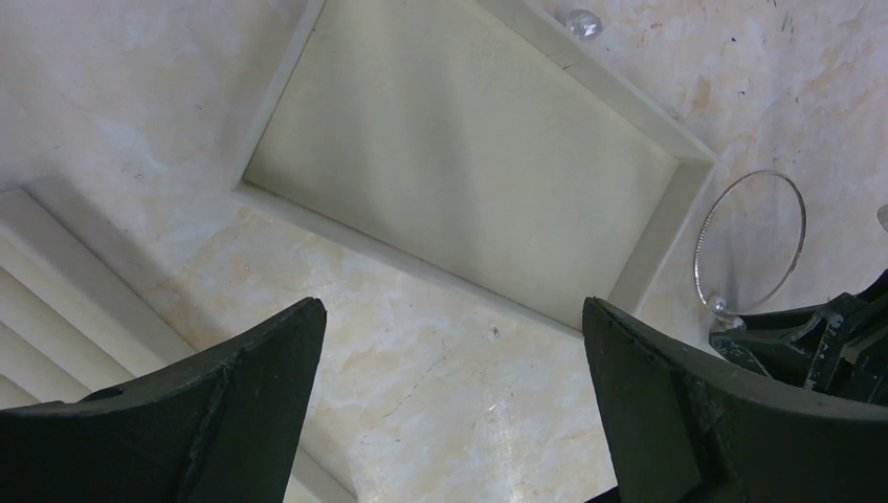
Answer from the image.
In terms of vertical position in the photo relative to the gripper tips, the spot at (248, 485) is further down.
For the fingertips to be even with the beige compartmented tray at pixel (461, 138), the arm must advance 0.11 meters.
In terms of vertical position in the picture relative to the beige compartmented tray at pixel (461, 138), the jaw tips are further down.
